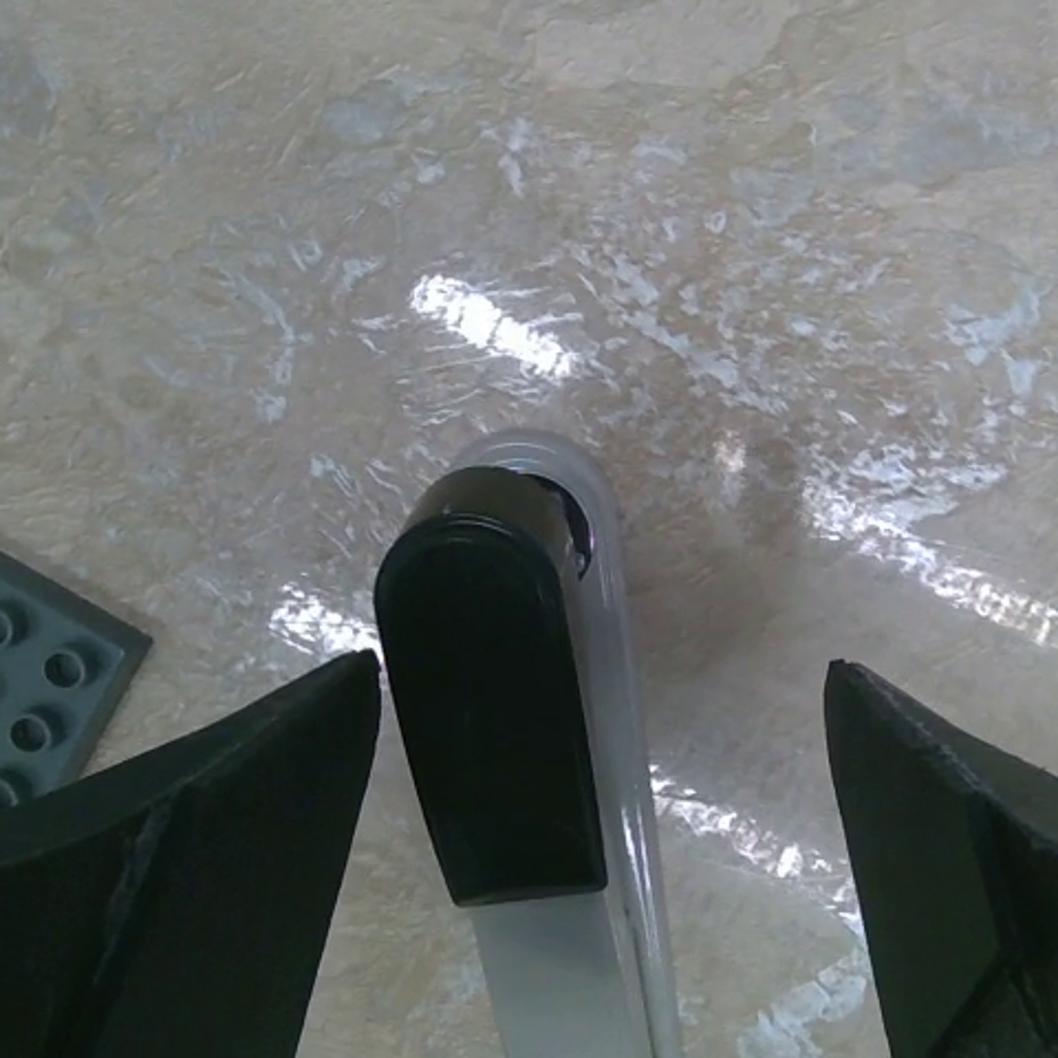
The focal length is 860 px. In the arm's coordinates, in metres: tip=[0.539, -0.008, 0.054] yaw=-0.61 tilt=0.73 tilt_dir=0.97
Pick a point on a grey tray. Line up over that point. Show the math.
Grey tray: at (34, 666)
Spot straight below the gripper: (601, 678)
Error right in the picture ≈ -0.117 m
Error up in the picture ≈ -0.006 m
Picture right, in the arm's axes = (cos(yaw), sin(yaw)) = (cos(-0.61), sin(-0.61)) = (0.820, -0.573)
Picture up, in the arm's axes = (-sin(yaw), cos(yaw)) = (0.573, 0.820)
Move = error right · picture right + error up · picture up = -0.117 · (0.820, -0.573) + (-0.006) · (0.573, 0.820) = (-0.099, 0.062) m
Target = tip + move = (0.539, -0.008) + (-0.099, 0.062) = (0.440, 0.054) m
Distance to move = √((-0.099)² + 0.062²) = 0.117 m
Lined up already (within 0.02 m)? 0.117 ≥ 0.02, so no
